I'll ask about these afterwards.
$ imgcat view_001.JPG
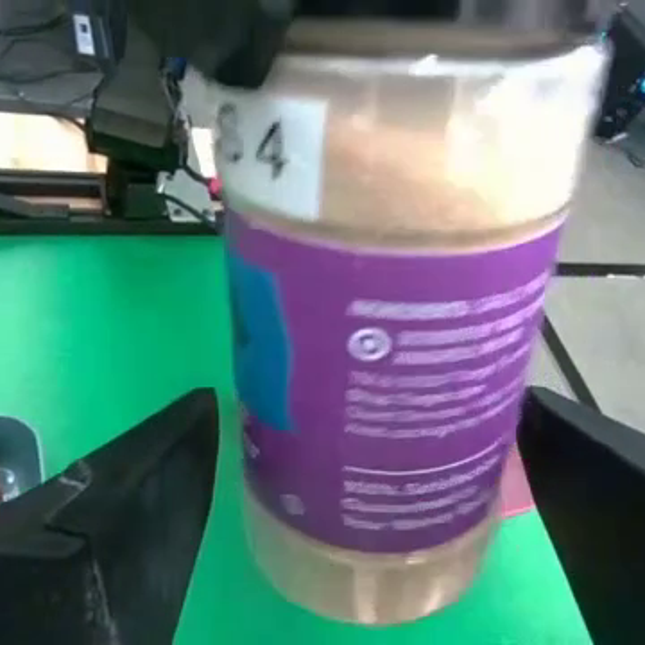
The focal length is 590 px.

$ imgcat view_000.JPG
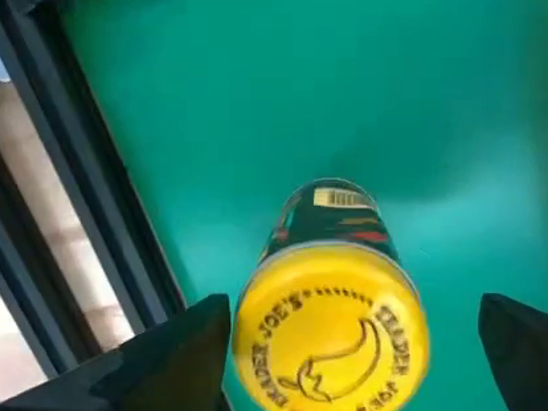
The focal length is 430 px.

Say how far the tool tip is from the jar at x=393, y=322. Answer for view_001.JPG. 0.045 m
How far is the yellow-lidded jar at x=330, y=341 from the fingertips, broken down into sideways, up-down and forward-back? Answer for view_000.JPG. 0.007 m to the left, 0.003 m down, 0.009 m back
